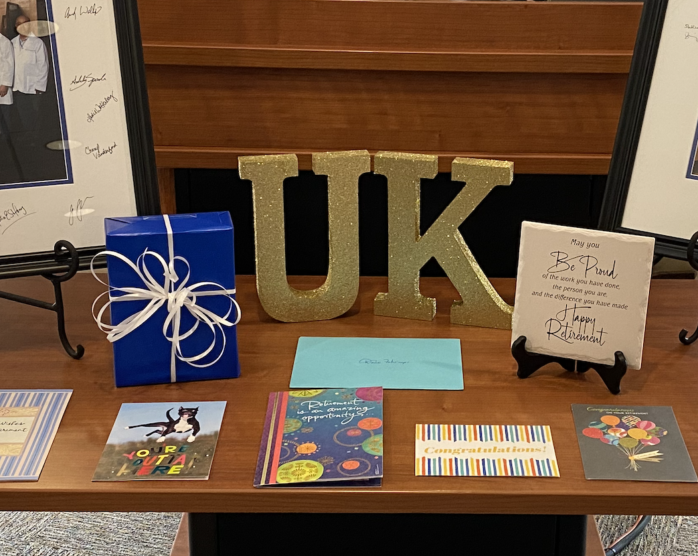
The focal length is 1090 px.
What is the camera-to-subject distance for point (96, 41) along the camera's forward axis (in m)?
1.26

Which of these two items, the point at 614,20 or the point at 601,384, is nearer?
the point at 601,384

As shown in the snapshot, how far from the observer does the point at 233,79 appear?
1.50 metres

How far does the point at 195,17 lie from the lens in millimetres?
1468

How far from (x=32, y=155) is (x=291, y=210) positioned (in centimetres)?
50

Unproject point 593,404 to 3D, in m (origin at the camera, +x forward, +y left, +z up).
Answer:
(1.17, -0.27, -0.14)

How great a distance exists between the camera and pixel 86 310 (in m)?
1.41

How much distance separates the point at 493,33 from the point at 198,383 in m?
0.62

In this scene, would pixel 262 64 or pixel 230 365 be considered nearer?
pixel 230 365

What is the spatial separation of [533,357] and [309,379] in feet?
0.84

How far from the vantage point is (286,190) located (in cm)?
167

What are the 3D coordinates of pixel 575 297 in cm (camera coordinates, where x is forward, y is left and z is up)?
(119, -25, -2)

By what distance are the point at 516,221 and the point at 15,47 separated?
0.82 metres

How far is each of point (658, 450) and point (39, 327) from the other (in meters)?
0.76

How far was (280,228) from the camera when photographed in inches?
52.5

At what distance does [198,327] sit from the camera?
121cm

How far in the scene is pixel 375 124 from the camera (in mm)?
1512

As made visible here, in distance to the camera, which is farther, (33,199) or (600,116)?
(600,116)

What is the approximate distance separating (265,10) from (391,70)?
19cm

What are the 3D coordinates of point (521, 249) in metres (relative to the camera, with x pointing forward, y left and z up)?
(1.20, -0.19, 0.03)

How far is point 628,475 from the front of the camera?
3.42ft
